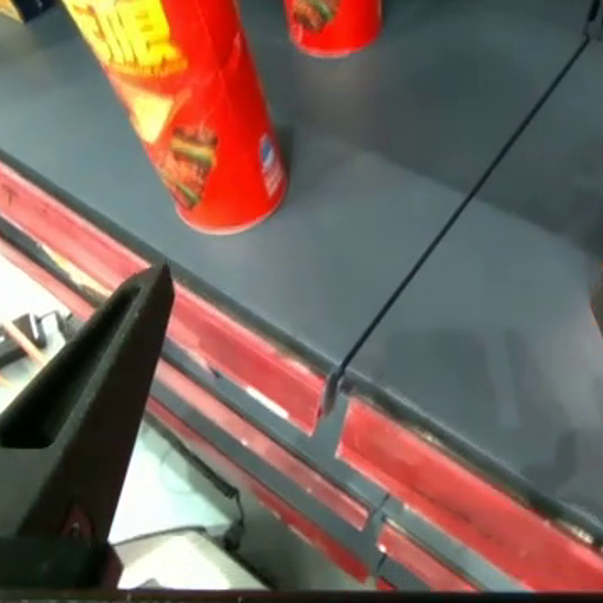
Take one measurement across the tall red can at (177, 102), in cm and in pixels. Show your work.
Real size ≈ 6.1 cm
Opposite edges: (135, 126), (252, 61)
Size in pixels = √((252 − 135)² + (126 − 61)²) = 134 px
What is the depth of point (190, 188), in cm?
28.1
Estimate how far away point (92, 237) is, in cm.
33.2
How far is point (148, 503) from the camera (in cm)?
108.2
